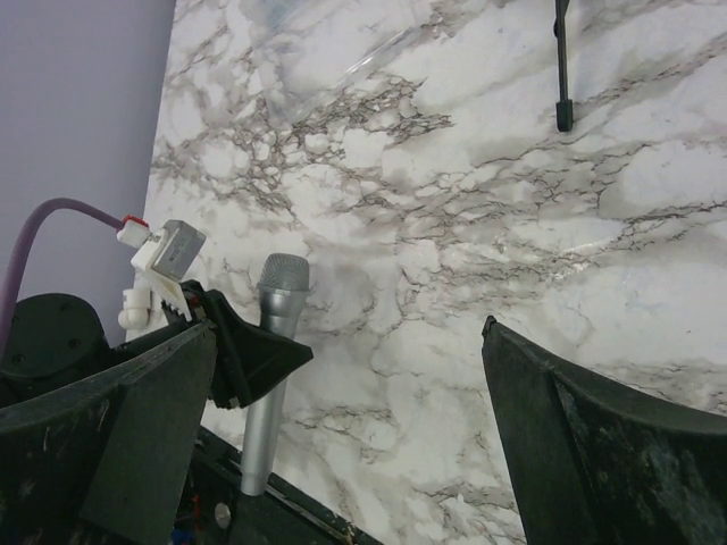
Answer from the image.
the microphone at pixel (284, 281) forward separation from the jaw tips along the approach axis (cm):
16.9
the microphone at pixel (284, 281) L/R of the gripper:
left
